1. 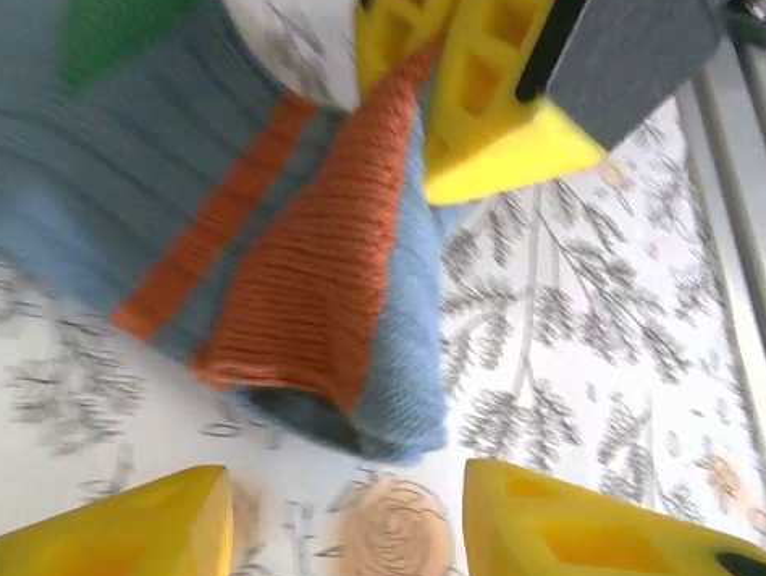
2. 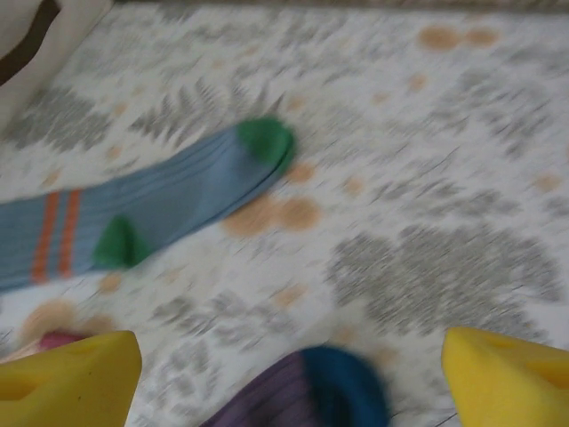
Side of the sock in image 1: left.
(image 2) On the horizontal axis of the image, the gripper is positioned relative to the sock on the right.
